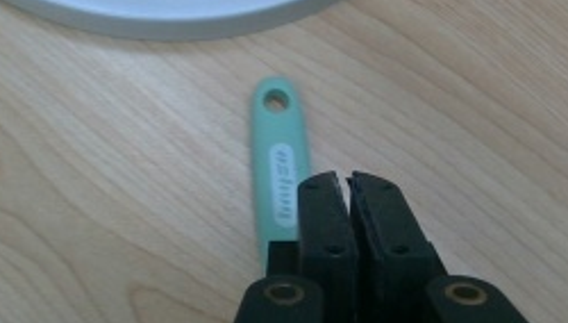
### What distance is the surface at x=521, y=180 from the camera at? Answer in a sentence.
I'd say 0.157 meters.

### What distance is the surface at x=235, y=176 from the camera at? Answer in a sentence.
I'd say 0.151 meters.

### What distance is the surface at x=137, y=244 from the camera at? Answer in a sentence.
I'd say 0.143 meters.

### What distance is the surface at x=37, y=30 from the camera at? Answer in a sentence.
I'd say 0.158 meters.

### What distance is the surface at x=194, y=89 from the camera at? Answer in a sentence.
I'd say 0.157 meters.

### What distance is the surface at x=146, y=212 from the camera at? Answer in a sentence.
I'd say 0.146 meters.

